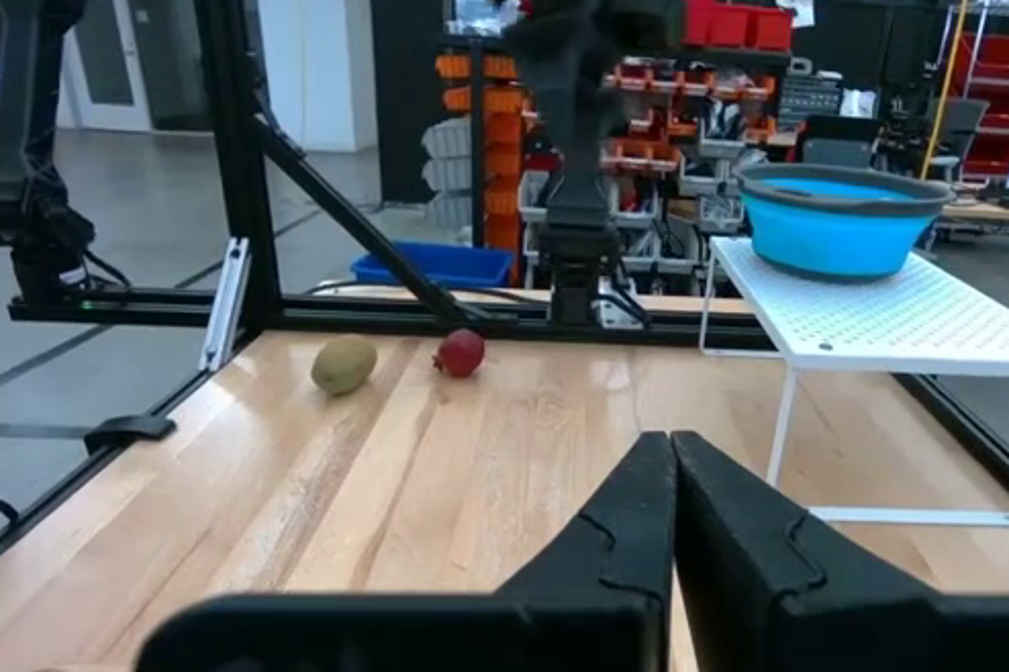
Question: How much distance separates the camera from the kiwi seen at <346, 358>?
Answer: about 62.5 cm

Question: What distance separates the white perforated stand from the camera?
Answer: about 50.2 cm

Question: how wide is the kiwi seen at <346, 358>, more than 3.5 cm? Write 1 for yes and 0 for no.
Answer: 1

